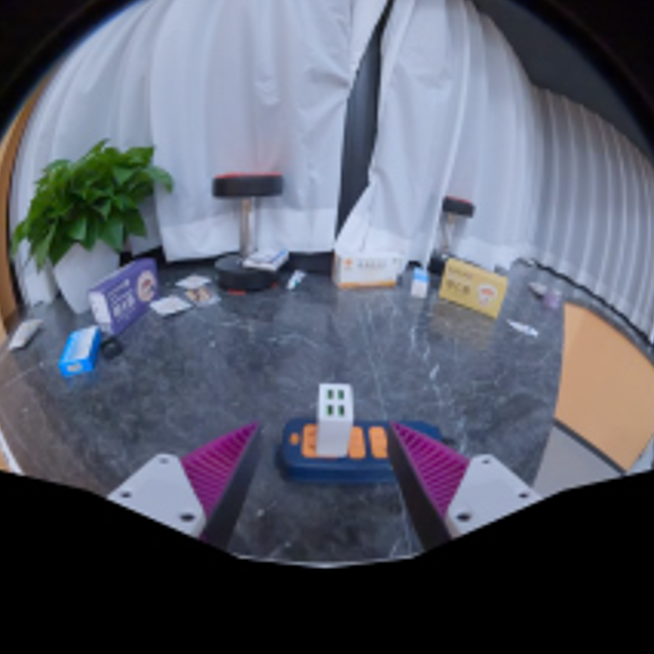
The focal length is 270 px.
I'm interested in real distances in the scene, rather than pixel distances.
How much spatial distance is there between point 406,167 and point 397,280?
12.51 inches

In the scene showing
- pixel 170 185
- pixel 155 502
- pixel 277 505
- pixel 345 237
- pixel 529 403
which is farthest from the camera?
pixel 345 237

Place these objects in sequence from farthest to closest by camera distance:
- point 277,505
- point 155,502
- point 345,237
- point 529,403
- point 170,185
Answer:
point 345,237, point 170,185, point 529,403, point 277,505, point 155,502

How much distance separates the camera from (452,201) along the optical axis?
0.718 m

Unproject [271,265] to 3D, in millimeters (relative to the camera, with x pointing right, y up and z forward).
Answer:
(-121, 134, 569)

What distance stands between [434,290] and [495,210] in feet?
1.771

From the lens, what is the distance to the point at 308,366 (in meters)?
0.393

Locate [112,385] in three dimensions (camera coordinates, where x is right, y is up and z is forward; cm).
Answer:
(-32.0, -8.8, 29.5)

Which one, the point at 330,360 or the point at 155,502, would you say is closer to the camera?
the point at 155,502

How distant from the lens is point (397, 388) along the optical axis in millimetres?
365

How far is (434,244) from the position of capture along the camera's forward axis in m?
0.868

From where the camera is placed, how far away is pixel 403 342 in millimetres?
469

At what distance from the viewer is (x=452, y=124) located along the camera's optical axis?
1.788 feet

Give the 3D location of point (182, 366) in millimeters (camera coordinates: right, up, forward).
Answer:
(-217, -60, 360)

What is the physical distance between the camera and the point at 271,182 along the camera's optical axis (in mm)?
506

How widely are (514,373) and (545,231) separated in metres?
1.712

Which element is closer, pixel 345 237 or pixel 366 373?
pixel 366 373

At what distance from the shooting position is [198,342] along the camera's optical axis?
41.8 cm

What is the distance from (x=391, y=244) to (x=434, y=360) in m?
0.391

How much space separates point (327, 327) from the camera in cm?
49.4

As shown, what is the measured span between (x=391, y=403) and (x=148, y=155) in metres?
0.706

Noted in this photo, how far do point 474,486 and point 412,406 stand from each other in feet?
0.882

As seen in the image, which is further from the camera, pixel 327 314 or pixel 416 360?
pixel 327 314
